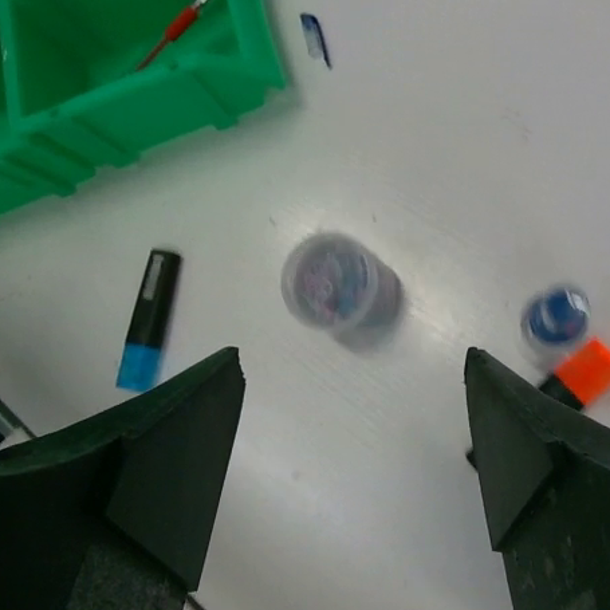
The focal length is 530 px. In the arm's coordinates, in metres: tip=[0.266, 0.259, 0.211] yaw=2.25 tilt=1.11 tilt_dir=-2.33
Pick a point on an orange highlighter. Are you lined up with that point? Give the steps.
Orange highlighter: at (589, 372)
Going straight down, the gripper lands at: (445, 388)
Offset right in the image ≈ 0.085 m
Offset up in the image ≈ 0.008 m
Image right, in the arm's axes = (cos(yaw), sin(yaw)) = (cos(2.25), sin(2.25)) = (-0.628, 0.778)
Image up, in the arm's axes = (-sin(yaw), cos(yaw)) = (-0.778, -0.628)
Move = offset right · image right + offset up · image up = 0.085 · (-0.628, 0.778) + 0.008 · (-0.778, -0.628) = (-0.060, 0.061) m
New position = tip + move = (0.266, 0.259) + (-0.060, 0.061) = (0.206, 0.320) m
Distance to move = √((-0.060)² + 0.061²) = 0.086 m
Lined up (within 0.02 m)? 0.086 ≥ 0.02, so no
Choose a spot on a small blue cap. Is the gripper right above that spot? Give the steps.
Small blue cap: at (315, 36)
Going straight down, the gripper lands at: (445, 388)
Offset right in the image ≈ -0.090 m
Offset up in the image ≈ 0.266 m
Image right, in the arm's axes = (cos(yaw), sin(yaw)) = (cos(2.25), sin(2.25)) = (-0.628, 0.778)
Image up, in the arm's axes = (-sin(yaw), cos(yaw)) = (-0.778, -0.628)
Move = offset right · image right + offset up · image up = -0.090 · (-0.628, 0.778) + 0.266 · (-0.778, -0.628) = (-0.150, -0.237) m
New position = tip + move = (0.266, 0.259) + (-0.150, -0.237) = (0.116, 0.022) m
Distance to move = √((-0.150)² + (-0.237)²) = 0.280 m
Lined up (within 0.02 m)? 0.280 ≥ 0.02, so no
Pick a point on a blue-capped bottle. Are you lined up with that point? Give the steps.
Blue-capped bottle: at (555, 315)
Going straight down, the gripper lands at: (445, 388)
Offset right in the image ≈ 0.061 m
Offset up in the image ≈ 0.021 m
Image right, in the arm's axes = (cos(yaw), sin(yaw)) = (cos(2.25), sin(2.25)) = (-0.628, 0.778)
Image up, in the arm's axes = (-sin(yaw), cos(yaw)) = (-0.778, -0.628)
Move = offset right · image right + offset up · image up = 0.061 · (-0.628, 0.778) + 0.021 · (-0.778, -0.628) = (-0.055, 0.034) m
New position = tip + move = (0.266, 0.259) + (-0.055, 0.034) = (0.211, 0.293) m
Distance to move = √((-0.055)² + 0.034²) = 0.065 m
Lined up (within 0.02 m)? 0.065 ≥ 0.02, so no
